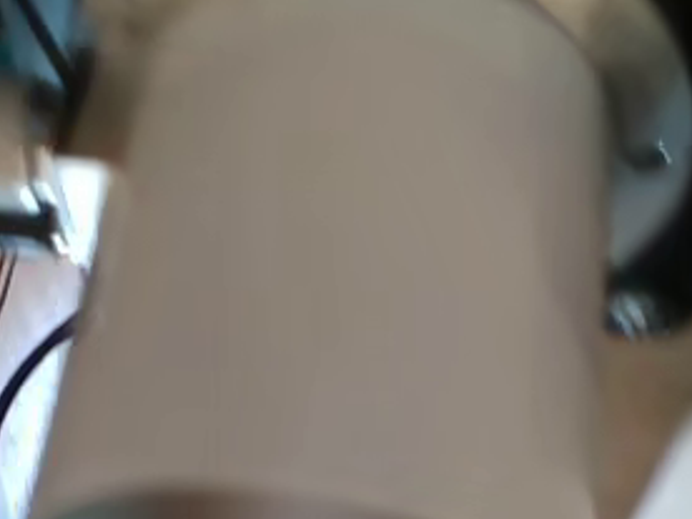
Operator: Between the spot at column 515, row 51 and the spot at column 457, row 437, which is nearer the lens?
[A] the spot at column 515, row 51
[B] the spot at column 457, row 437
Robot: [B] the spot at column 457, row 437
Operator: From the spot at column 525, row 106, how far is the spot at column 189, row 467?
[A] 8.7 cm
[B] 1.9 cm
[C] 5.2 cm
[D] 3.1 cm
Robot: [A] 8.7 cm
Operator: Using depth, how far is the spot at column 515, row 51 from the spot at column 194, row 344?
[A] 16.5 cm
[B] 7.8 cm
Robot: [B] 7.8 cm
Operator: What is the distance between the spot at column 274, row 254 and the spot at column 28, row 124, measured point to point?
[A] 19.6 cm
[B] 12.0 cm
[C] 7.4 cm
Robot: [C] 7.4 cm
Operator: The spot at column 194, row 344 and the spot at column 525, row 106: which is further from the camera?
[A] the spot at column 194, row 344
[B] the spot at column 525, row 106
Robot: [B] the spot at column 525, row 106
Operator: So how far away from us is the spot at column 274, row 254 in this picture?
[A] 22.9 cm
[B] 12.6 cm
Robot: [A] 22.9 cm
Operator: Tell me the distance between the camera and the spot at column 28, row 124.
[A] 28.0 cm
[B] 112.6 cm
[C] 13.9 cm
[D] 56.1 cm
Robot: [A] 28.0 cm
